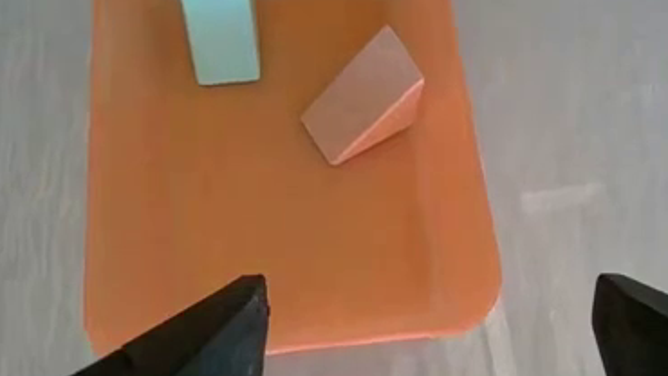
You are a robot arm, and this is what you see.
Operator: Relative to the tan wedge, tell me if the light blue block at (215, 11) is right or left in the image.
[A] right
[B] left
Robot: B
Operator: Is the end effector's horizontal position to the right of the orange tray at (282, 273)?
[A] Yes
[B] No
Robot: A
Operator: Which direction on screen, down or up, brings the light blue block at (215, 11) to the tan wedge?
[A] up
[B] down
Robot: B
